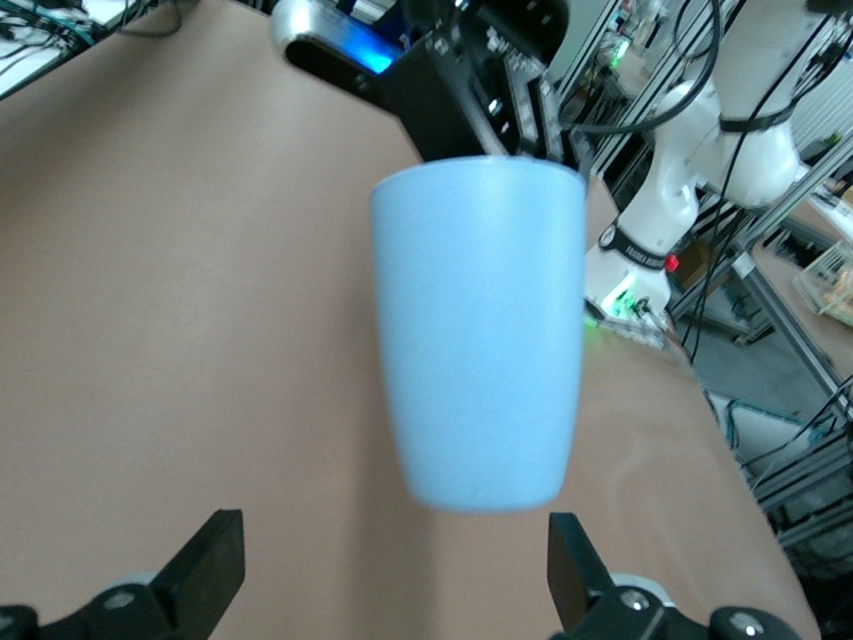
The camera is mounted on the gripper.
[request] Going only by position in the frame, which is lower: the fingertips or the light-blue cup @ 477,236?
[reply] the fingertips
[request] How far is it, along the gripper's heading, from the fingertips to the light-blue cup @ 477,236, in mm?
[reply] 13 millimetres
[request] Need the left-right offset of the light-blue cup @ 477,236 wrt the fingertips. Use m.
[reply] 0.026 metres to the right
